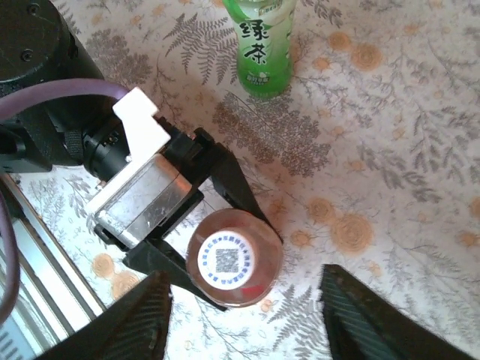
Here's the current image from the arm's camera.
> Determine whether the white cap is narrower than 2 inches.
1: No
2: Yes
2
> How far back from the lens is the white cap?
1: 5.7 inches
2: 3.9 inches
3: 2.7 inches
1
